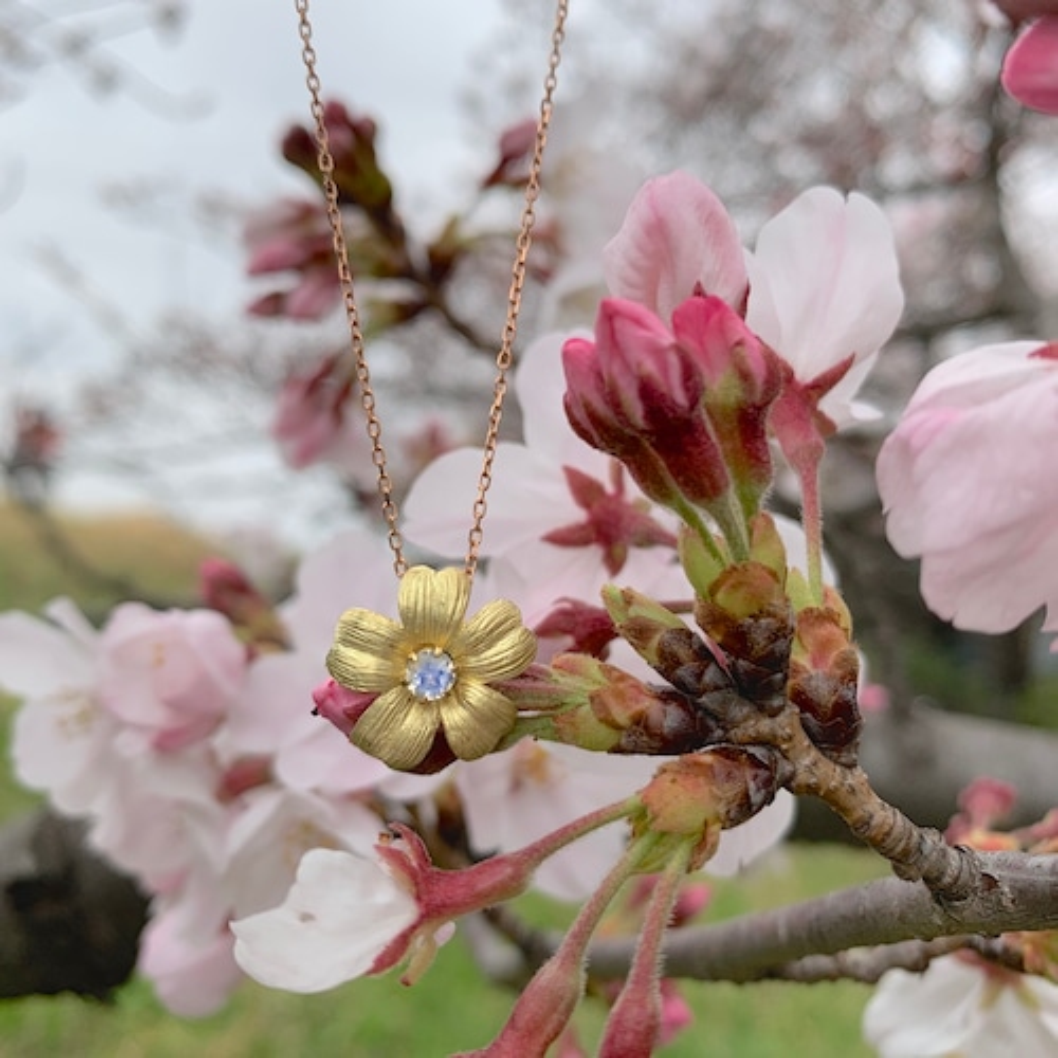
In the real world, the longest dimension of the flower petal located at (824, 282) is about 1.5 cm.
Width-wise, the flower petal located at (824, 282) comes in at 1.0 cm.
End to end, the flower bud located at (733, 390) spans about 1.3 cm.
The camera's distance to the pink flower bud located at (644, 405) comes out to 12.0 cm.
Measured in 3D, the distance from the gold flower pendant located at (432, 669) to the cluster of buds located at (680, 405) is 2.3 cm.
